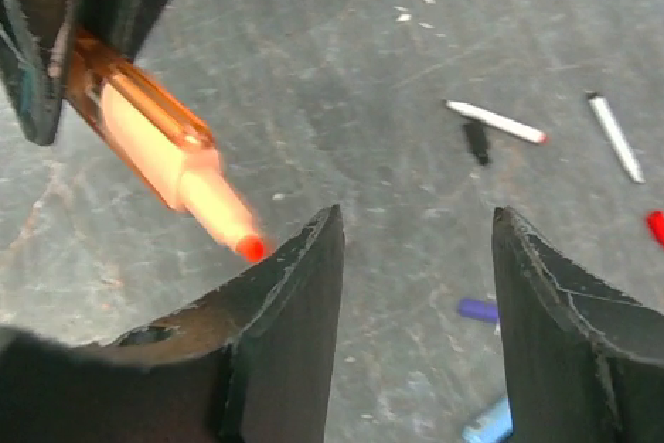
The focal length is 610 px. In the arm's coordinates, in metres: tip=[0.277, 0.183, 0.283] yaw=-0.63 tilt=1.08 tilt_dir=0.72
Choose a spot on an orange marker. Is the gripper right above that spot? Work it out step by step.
Orange marker: pixel (142, 121)
Spot straight below the gripper: (267, 234)
Error right in the picture ≈ -0.064 m
Error up in the picture ≈ 0.027 m
Picture right, in the arm's axes = (cos(yaw), sin(yaw)) = (cos(-0.63), sin(-0.63)) = (0.808, -0.589)
Picture up, in the arm's axes = (-sin(yaw), cos(yaw)) = (0.589, 0.808)
Move = error right · picture right + error up · picture up = -0.064 · (0.808, -0.589) + 0.027 · (0.589, 0.808) = (-0.036, 0.060) m
New position = tip + move = (0.277, 0.183) + (-0.036, 0.060) = (0.241, 0.243) m
Length of the move = √((-0.036)² + 0.060²) = 0.070 m
Lined up (within 0.02 m)? 0.070 ≥ 0.02, so no
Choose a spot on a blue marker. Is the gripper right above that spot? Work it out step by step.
Blue marker: pixel (487, 430)
Spot straight below the gripper: (267, 234)
Error right in the picture ≈ 0.151 m
Error up in the picture ≈ -0.135 m
Picture right, in the arm's axes = (cos(yaw), sin(yaw)) = (cos(-0.63), sin(-0.63)) = (0.808, -0.589)
Picture up, in the arm's axes = (-sin(yaw), cos(yaw)) = (0.589, 0.808)
Move = error right · picture right + error up · picture up = 0.151 · (0.808, -0.589) + (-0.135) · (0.589, 0.808) = (0.042, -0.198) m
New position = tip + move = (0.277, 0.183) + (0.042, -0.198) = (0.319, -0.015) m
Length of the move = √(0.042² + (-0.198)²) = 0.202 m
Lined up (within 0.02 m)? 0.202 ≥ 0.02, so no
